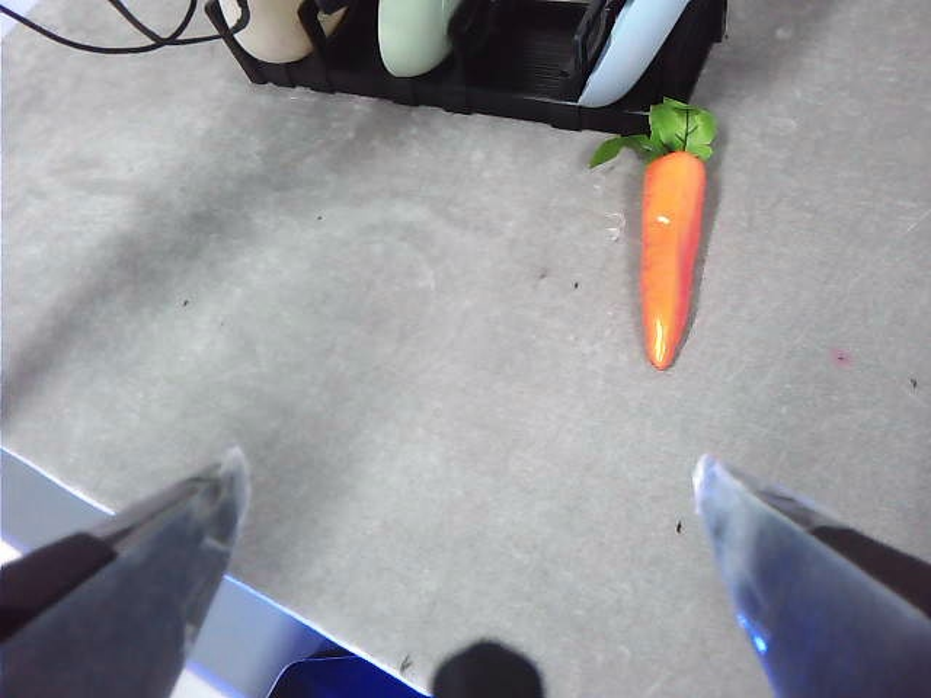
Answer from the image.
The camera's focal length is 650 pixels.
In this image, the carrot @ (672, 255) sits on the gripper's right.
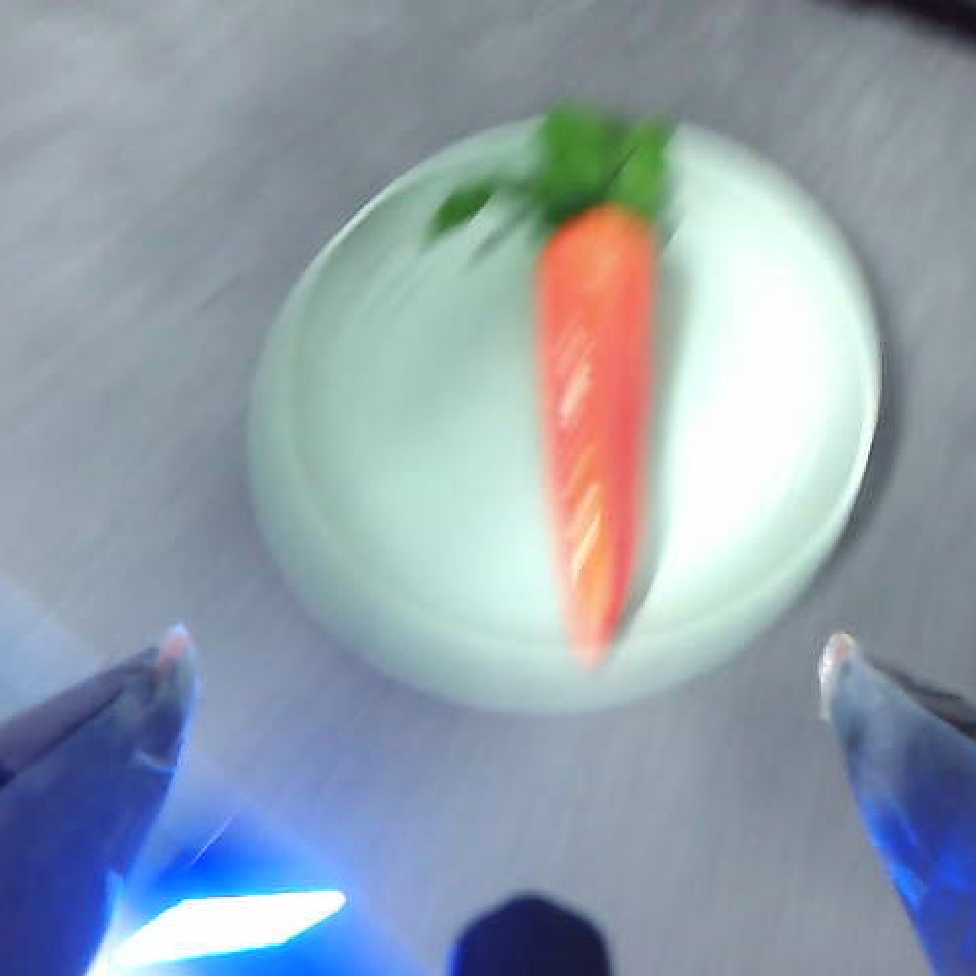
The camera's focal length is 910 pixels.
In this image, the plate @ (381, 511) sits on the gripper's left.
